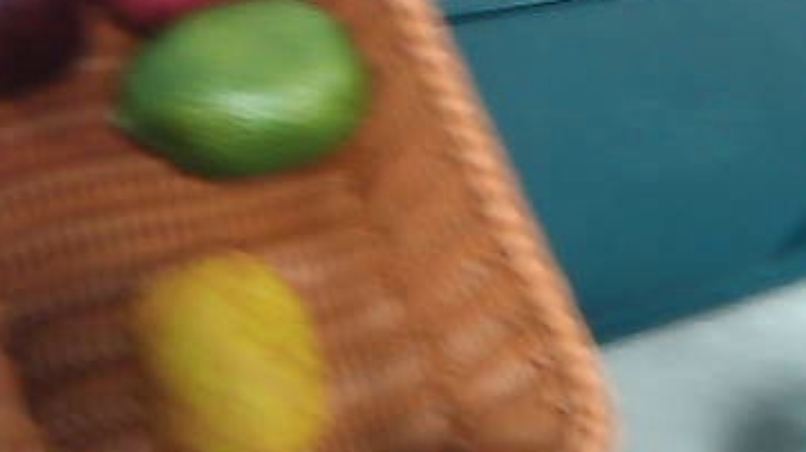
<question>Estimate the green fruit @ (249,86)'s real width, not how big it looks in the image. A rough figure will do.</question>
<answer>5 centimetres</answer>
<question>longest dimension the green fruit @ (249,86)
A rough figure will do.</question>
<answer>8 centimetres</answer>
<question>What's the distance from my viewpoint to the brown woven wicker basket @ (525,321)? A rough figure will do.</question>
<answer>33 centimetres</answer>
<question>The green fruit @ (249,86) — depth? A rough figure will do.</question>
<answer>33 centimetres</answer>
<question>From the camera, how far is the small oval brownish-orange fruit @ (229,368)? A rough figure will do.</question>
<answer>29 centimetres</answer>
